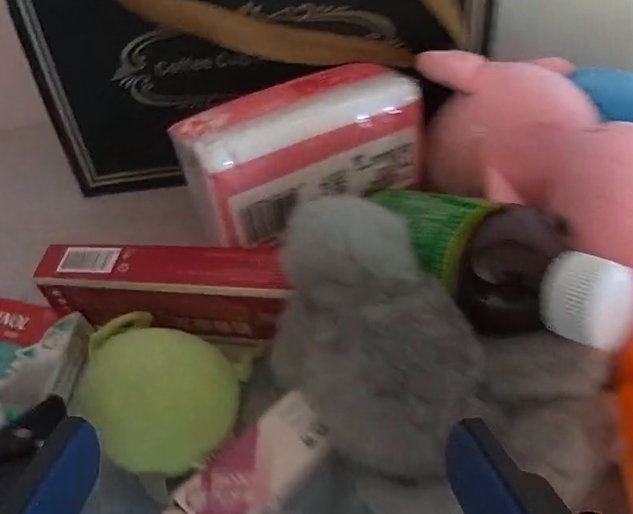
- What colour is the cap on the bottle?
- White
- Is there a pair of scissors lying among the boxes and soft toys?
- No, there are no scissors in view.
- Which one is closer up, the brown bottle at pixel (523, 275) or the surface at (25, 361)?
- The brown bottle at pixel (523, 275).
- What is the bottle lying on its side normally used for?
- It is normally used for holding a liquid.
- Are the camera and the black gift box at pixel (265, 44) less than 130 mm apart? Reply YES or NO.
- NO.
